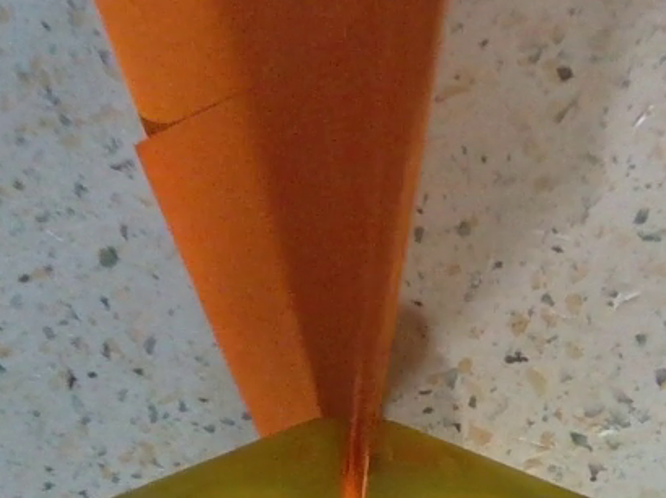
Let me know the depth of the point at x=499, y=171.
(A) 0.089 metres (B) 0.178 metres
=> (A) 0.089 metres
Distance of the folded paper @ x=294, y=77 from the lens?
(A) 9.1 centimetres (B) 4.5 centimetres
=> (A) 9.1 centimetres
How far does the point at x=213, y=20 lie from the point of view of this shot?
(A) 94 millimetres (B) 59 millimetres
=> (A) 94 millimetres
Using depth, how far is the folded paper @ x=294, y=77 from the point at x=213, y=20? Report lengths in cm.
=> 1.6 centimetres
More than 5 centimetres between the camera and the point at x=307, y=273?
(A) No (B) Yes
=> (B) Yes
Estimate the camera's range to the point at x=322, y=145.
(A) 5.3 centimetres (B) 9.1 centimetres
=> (B) 9.1 centimetres
